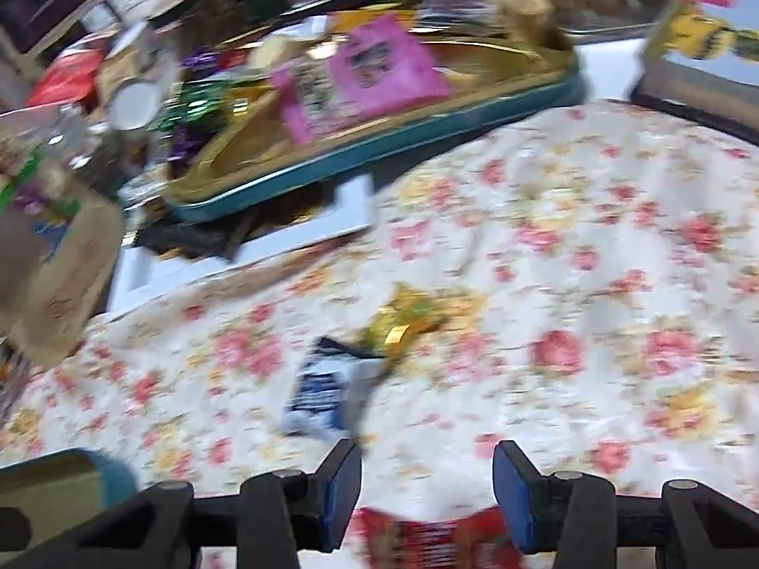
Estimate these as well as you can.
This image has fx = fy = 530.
Question: In the picture, is moving to the book from the centre a move towards or away from the right edge?
Answer: towards

Question: From the camera's viewpoint, should the red wrapper be moved right or left to close the sideways gap to the blue-white packet at 325,390?
Answer: left

Question: In standard image coordinates, is the x value of the book greater than half the image width?
Answer: yes

Question: From this camera angle, which side of the blue-white packet at 325,390 should you avoid searching to find the red wrapper: right or left?
Answer: left

